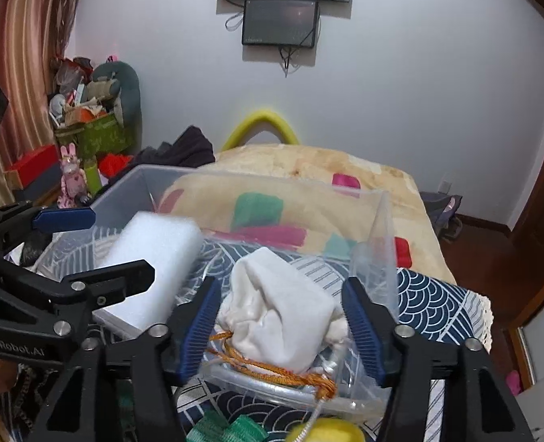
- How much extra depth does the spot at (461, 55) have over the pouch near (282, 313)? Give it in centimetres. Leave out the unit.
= 64.0
